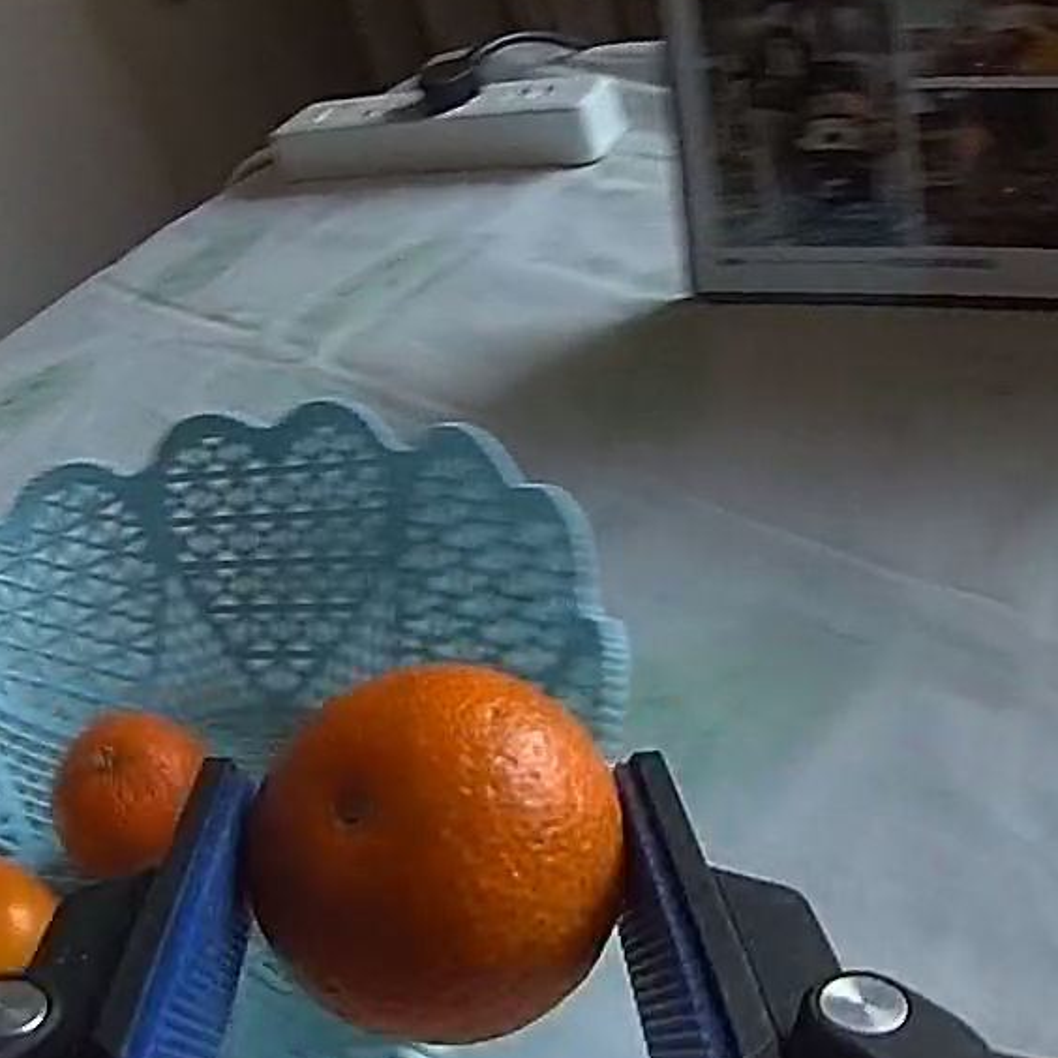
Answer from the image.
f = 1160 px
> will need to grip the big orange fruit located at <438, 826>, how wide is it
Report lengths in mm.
35 millimetres
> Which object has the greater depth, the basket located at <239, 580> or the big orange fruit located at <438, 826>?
the basket
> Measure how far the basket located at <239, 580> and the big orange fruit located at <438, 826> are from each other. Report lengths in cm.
21.3 centimetres
